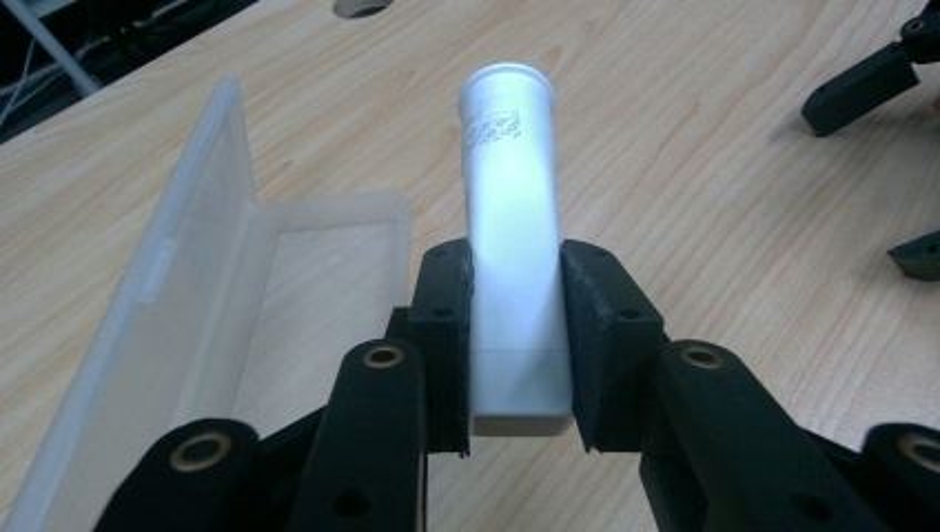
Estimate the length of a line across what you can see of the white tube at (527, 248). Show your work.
Real span ≈ 1.8 cm
Opposite edges: (472, 250), (558, 248)
Span in pixels = √((558 − 472)² + (250 − 248)²) = 86 px
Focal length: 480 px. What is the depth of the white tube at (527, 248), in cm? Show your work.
Distance from the camera = focal length × real span ÷ span in pixels = 480 × 1.8 ÷ 86 = 10.0 cm
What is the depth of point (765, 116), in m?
0.242
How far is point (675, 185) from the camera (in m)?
0.226
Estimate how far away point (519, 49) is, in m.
0.303
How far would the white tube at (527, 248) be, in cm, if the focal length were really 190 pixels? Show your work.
Distance from the camera = focal length × real span ÷ span in pixels = 190 × 1.8 ÷ 86 = 4.0 cm
